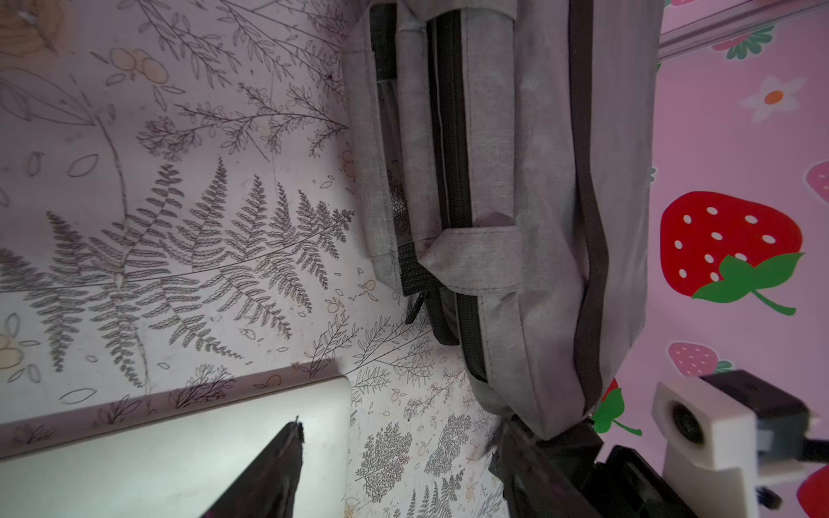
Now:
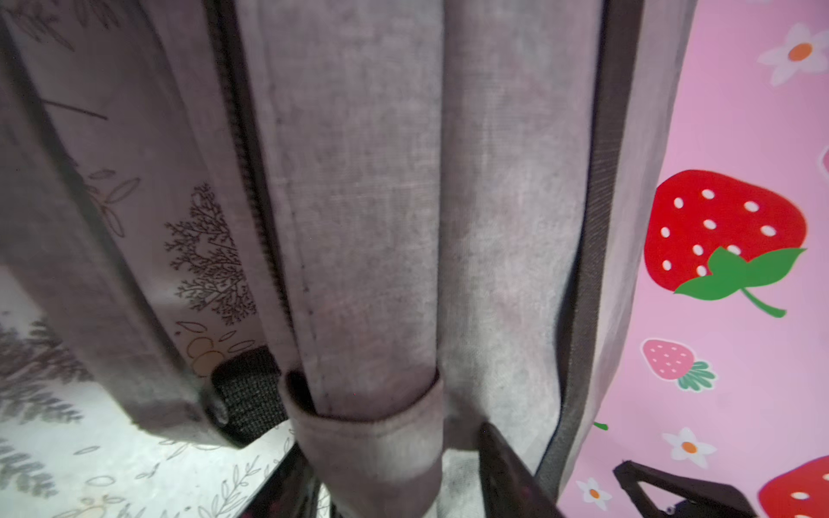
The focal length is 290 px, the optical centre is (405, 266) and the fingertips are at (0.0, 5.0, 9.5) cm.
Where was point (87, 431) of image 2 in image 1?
[339, 265]
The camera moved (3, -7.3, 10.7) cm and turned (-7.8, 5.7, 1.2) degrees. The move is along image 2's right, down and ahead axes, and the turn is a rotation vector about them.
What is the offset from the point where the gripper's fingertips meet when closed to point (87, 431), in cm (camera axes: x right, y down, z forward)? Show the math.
Match in image 1: (339, 265)
Lens distortion: small
With the camera's turn undone = (339, 265) rotated by (7.8, -5.7, -1.2) degrees = (307, 226)
Parallax in x = 307 - 87 = 220 px
Pixels from centre = 307 - 405 = -98 px
Depth = (focal length × move right - pixels from centre × move ahead) / parallax = (290 × 3 - (-98) × 10.7) / 220 = (870 - (-1048.6)) / 220 = 1918.6 / 220 = 8.7 cm
Right of the camera ≈ -9.6 cm
Down from the camera ≈ 4.7 cm
Offset = (right, down, depth) - fingertips = (-9.6, 4.7, 8.7) - (0.0, 5.0, 9.5) = (-9.6, -0.3, -0.8) cm
Between the fingers? no
